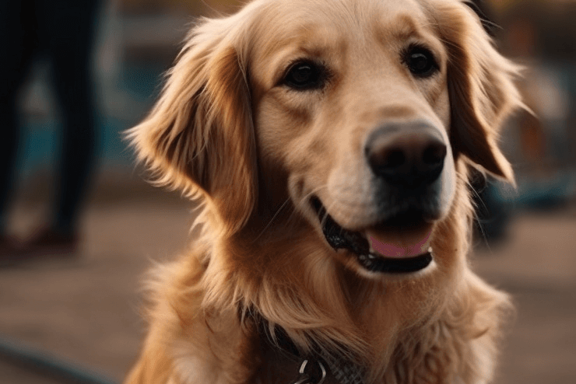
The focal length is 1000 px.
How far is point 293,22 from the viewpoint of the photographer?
2583 millimetres

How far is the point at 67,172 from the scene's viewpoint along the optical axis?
6758 millimetres

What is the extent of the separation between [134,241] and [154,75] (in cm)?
1680

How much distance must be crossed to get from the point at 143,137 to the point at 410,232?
2.89ft

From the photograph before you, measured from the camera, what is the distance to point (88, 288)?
6.48m

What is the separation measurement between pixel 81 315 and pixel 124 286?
0.90 metres

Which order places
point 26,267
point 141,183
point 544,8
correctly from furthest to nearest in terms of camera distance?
point 544,8 → point 141,183 → point 26,267

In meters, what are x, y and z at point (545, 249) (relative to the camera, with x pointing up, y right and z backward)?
(-0.55, 2.46, -9.53)

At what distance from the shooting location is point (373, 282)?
8.16ft

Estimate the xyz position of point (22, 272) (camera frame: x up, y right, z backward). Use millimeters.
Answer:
(-548, -1807, -6831)

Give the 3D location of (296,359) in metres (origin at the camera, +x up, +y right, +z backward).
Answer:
(-0.39, 0.02, -2.33)

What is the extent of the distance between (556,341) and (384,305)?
3.17 m

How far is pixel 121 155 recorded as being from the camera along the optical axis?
19731mm

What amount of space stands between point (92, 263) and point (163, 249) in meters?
1.57

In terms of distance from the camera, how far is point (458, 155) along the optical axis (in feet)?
9.03

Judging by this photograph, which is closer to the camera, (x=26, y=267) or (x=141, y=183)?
(x=26, y=267)

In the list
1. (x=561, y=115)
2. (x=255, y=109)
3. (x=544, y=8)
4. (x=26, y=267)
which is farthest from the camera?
(x=544, y=8)

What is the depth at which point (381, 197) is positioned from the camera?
7.21ft

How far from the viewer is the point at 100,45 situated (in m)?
21.7

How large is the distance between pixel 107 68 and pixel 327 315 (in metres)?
22.7

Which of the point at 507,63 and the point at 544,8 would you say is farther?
the point at 544,8

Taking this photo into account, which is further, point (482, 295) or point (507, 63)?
point (507, 63)

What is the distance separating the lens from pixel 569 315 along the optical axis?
19.9 feet
